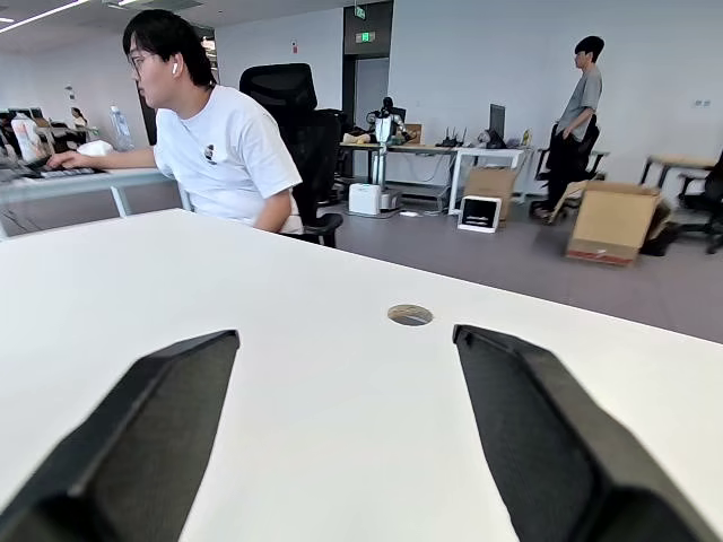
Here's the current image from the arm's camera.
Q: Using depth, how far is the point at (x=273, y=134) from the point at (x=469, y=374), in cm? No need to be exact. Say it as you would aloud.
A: One hundred four centimetres.
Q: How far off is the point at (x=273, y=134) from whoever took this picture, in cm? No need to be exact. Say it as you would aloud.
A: Ninety-seven centimetres.
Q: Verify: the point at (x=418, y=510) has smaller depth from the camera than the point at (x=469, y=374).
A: No.
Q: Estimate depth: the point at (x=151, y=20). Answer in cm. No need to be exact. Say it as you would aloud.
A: Eighty-six centimetres.
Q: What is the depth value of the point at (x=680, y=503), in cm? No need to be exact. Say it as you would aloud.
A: Four centimetres.
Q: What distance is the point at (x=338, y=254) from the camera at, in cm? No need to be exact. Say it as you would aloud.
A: Fifty-two centimetres.
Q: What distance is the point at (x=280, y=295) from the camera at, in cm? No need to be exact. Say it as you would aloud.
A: Forty centimetres.
